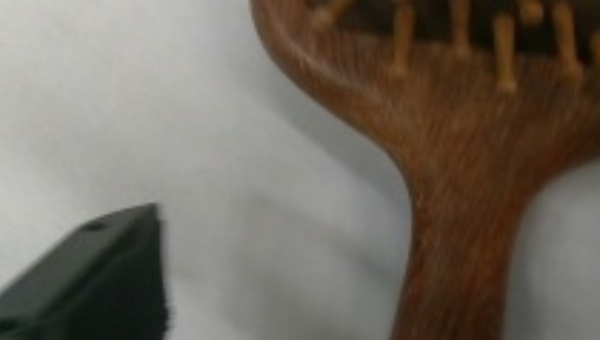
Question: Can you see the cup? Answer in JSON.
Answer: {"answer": false}

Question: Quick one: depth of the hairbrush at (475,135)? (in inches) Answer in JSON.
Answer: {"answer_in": 3.8}

